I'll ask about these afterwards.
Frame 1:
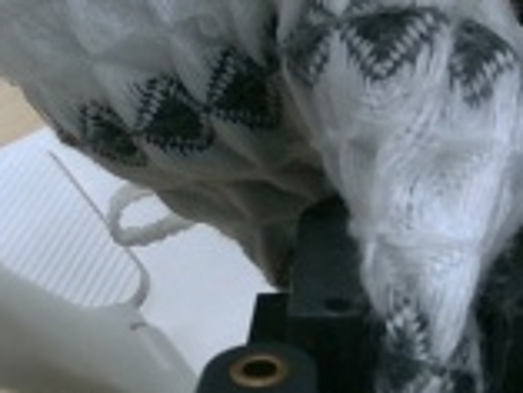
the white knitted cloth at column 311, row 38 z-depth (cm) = 8.7
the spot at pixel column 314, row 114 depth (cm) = 8.8
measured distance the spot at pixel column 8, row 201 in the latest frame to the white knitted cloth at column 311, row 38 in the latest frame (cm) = 22.1
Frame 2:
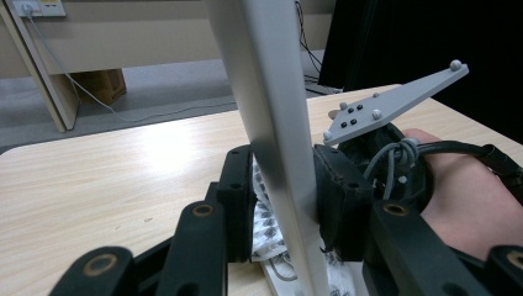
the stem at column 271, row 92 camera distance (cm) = 6.8
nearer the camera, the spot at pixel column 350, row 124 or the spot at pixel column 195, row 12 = spot at pixel column 350, row 124
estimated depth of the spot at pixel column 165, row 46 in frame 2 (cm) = 146.7
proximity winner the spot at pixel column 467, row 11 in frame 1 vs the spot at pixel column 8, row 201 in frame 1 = spot at pixel column 467, row 11 in frame 1
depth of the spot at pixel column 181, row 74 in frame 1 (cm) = 9.9
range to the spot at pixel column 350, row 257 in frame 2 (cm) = 8.2
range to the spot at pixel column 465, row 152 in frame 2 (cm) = 16.8
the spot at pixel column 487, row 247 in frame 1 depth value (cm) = 7.8
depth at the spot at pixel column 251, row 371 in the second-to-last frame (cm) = 7.2
